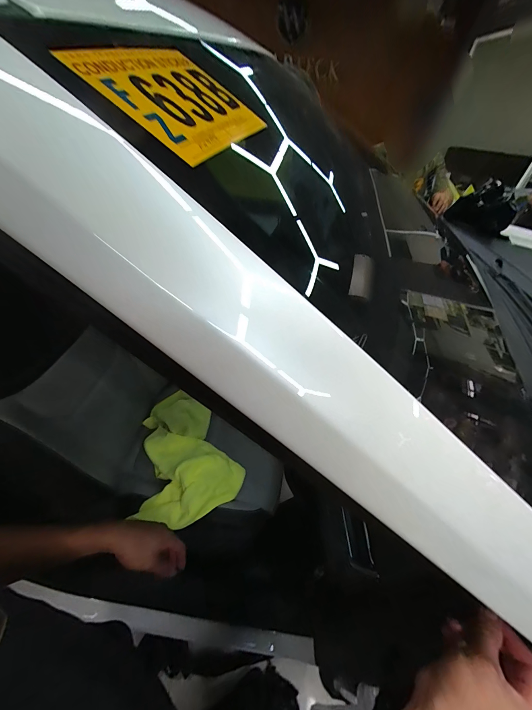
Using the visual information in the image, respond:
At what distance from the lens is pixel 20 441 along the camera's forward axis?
56.1 centimetres

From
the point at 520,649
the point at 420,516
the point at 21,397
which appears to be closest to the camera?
the point at 420,516

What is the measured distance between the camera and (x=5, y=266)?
1.350 feet

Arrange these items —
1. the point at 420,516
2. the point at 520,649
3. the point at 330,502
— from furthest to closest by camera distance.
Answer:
the point at 330,502, the point at 520,649, the point at 420,516

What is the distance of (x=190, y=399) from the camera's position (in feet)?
3.256

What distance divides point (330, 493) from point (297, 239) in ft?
2.939

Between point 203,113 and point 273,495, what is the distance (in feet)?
2.761

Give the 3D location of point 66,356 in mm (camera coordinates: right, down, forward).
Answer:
(-498, 5, 693)

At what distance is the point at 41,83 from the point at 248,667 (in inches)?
61.95

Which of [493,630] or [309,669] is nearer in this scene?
[493,630]

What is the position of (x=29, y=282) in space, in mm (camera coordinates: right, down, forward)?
(-381, -117, 449)

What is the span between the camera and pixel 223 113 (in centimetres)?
22.7

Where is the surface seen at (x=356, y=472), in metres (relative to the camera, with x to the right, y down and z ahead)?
(0.056, 0.073, 0.173)

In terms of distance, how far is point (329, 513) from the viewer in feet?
3.031

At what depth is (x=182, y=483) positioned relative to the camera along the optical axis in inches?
28.55

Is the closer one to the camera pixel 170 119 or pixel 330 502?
pixel 170 119

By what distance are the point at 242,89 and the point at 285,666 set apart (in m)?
1.709

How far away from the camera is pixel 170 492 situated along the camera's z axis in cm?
72.2

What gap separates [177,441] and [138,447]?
0.137 meters

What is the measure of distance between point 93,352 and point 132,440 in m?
0.294

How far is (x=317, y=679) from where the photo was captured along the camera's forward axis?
1.009m

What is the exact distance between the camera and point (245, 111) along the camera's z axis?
0.240 m

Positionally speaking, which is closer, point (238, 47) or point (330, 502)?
point (238, 47)
